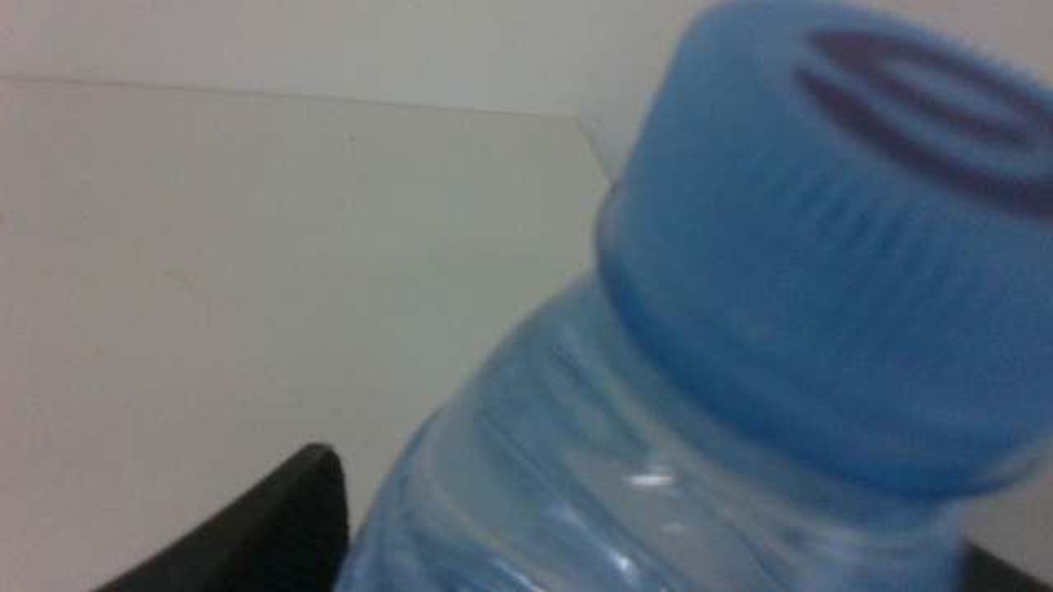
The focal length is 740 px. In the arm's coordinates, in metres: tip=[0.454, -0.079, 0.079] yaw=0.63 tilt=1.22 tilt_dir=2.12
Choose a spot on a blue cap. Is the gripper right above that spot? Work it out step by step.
Blue cap: pixel (839, 247)
Where the gripper would land: below the picture
Gap right in the picture ≈ 0.132 m
Gap up in the picture ≈ 0.170 m
Picture right, in the arm's axes = (cos(yaw), sin(yaw)) = (cos(0.63), sin(0.63)) = (0.808, 0.589)
Picture up, in the arm's axes = (-sin(yaw), cos(yaw)) = (-0.589, 0.808)
Move = gap right * picture right + gap up * picture up = 0.132 * (0.808, 0.589) + 0.170 * (-0.589, 0.808) = (0.007, 0.215) m
Goal = tip + move = (0.454, -0.079) + (0.007, 0.215) = (0.461, 0.136) m
Length of the move = sqrt(0.007^2 + 0.215^2) = 0.215 m
Lined up (within 0.02 m)? 0.215 >= 0.02, so no
